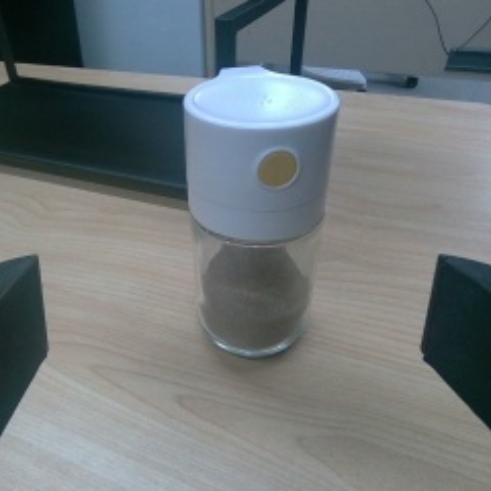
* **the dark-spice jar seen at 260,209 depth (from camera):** 193 millimetres
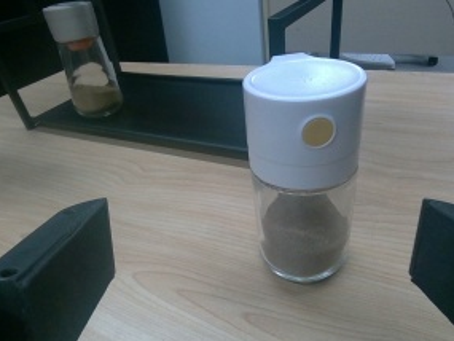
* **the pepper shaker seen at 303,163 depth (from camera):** 189 millimetres
